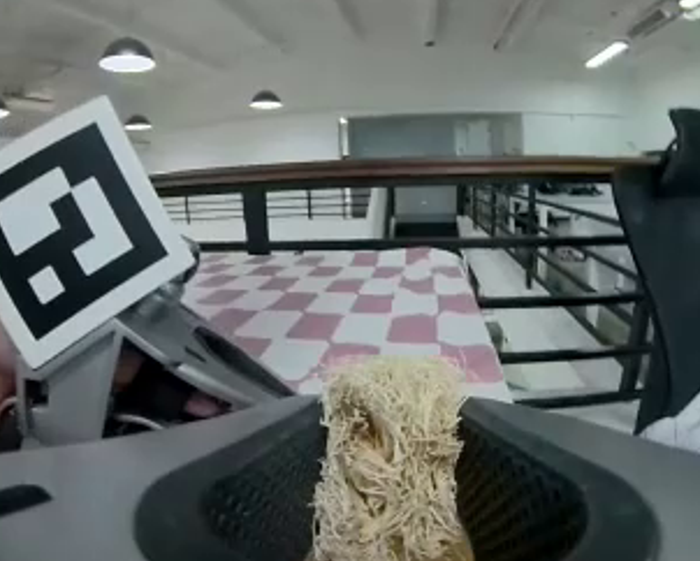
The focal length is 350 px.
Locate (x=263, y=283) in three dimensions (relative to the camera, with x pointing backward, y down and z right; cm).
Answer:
(-70.3, 0.8, -17.3)

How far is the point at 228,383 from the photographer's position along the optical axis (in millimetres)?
147

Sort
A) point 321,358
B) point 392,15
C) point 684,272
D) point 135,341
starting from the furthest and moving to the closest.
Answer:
point 392,15 > point 684,272 > point 321,358 > point 135,341

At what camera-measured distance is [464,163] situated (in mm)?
850

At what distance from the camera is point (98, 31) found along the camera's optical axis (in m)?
3.907

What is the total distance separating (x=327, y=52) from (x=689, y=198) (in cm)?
626.2

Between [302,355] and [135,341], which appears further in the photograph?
[302,355]

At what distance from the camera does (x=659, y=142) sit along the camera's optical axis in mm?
4198

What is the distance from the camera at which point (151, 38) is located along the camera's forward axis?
14.162 ft

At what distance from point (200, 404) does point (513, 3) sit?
5.556 m

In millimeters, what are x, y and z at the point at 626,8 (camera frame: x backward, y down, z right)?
(-2942, -3574, 3609)

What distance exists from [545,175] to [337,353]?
29.32 inches

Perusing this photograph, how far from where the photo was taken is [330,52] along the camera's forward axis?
5.361m

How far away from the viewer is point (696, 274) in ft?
1.600

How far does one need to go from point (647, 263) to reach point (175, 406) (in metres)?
0.692

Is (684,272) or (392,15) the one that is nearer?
(684,272)

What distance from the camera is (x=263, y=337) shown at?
0.469 metres

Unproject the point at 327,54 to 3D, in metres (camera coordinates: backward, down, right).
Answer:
(-5.385, -3.883, -0.481)

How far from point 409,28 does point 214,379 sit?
21.265ft

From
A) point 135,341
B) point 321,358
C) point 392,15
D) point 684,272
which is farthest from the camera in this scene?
point 392,15

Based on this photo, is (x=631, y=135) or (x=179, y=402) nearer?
(x=179, y=402)

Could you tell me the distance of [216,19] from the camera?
13.689 ft

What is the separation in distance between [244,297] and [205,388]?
512 mm
